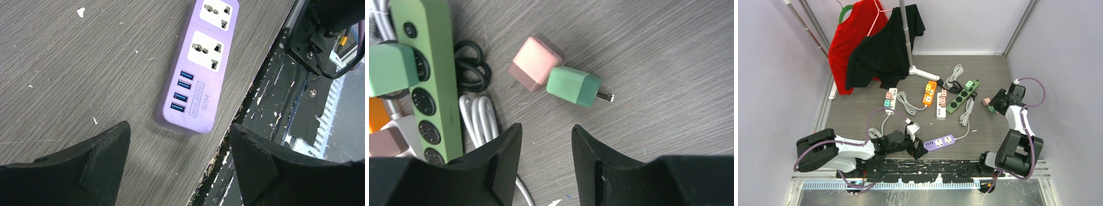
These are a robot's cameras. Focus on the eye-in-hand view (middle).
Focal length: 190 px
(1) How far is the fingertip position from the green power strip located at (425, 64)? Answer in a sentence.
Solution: That's about 0.145 m.
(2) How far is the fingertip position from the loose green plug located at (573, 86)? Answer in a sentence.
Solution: That's about 0.046 m.
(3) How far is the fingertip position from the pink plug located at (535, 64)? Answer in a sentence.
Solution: That's about 0.071 m.
